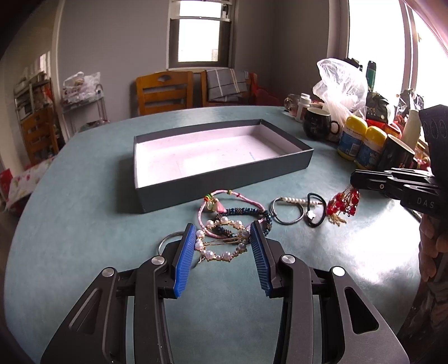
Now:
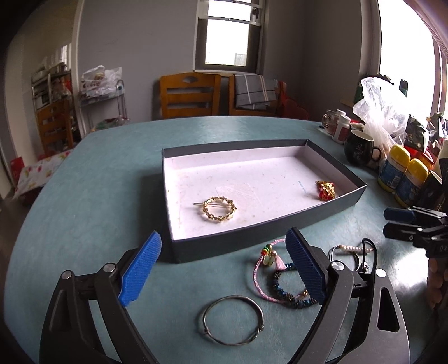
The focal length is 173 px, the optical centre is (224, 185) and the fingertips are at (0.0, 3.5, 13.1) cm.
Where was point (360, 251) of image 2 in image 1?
[304, 203]
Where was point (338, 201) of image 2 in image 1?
[278, 161]
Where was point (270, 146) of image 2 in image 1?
[227, 126]
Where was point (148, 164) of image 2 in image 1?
[126, 151]
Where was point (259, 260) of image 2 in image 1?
[203, 205]
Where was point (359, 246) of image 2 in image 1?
[303, 199]
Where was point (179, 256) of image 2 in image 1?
[143, 204]
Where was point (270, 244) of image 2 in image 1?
[212, 193]
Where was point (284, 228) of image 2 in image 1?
[227, 183]
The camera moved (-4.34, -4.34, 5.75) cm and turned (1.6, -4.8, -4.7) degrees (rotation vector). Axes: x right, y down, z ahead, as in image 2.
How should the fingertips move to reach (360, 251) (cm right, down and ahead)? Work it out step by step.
Same point in image 1: (304, 203)
Lens distortion: too large to triangulate
Depth ~ 15.7 cm
Right of the camera ~ 17.4 cm
Down from the camera ~ 8.5 cm
From the fingertips = (right, down, depth) - fingertips = (17.4, 8.5, 15.7) - (0.0, 3.5, 13.1) = (17.4, 5.0, 2.6) cm
Would closing now pinch that exact spot? no
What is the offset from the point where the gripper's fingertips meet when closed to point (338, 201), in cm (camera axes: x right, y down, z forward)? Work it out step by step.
Same point in image 1: (278, 161)
Lens distortion: too large to triangulate
Depth ~ 19.1 cm
Right of the camera ~ 15.1 cm
Down from the camera ~ 2.2 cm
From the fingertips = (right, down, depth) - fingertips = (15.1, 2.2, 19.1) - (0.0, 3.5, 13.1) = (15.1, -1.3, 6.0) cm
Would closing now pinch that exact spot? no
